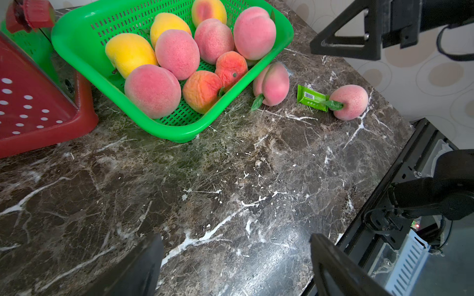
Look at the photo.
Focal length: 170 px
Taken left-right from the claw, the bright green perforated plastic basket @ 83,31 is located 9.2 inches to the left.
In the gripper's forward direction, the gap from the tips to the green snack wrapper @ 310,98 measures 13.6 inches.
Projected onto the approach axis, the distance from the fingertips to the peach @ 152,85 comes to 7.5 inches.
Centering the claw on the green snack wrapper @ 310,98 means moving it 7.1 inches to the right and 0.2 inches up.
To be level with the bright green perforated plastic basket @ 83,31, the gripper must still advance 9.5 inches.
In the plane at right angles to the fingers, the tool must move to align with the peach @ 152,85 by 4.7 inches to the left and 2.1 inches up.
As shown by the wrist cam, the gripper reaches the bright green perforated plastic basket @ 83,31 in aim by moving up.
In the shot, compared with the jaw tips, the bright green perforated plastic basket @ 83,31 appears higher.
